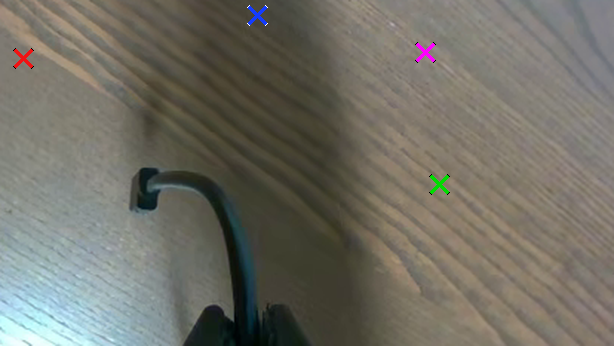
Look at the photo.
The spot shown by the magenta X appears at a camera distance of 13 inches.
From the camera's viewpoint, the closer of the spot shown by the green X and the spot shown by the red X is the spot shown by the red X.
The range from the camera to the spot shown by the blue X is 11 inches.
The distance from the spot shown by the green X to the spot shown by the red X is 10 inches.
